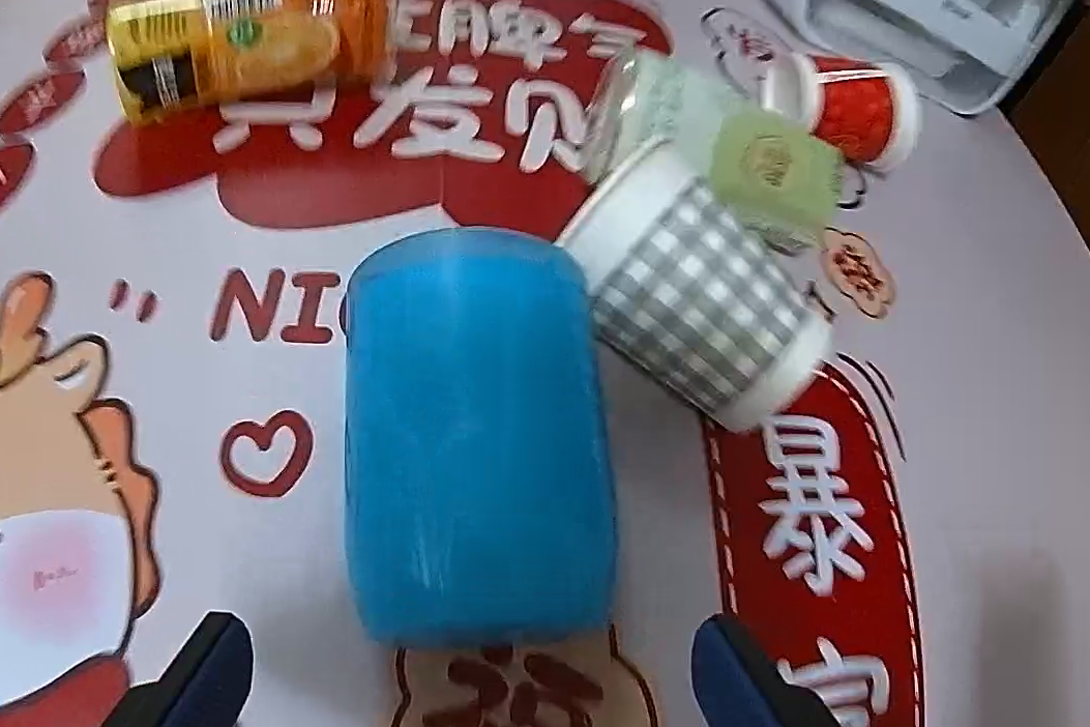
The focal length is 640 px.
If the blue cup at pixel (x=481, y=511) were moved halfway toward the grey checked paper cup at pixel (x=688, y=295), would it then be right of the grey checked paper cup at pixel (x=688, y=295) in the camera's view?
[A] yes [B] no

B

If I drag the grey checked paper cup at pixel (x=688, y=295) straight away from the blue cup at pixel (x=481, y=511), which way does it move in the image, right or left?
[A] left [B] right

B

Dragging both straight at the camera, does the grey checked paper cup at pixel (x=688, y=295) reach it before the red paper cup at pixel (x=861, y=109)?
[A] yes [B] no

A

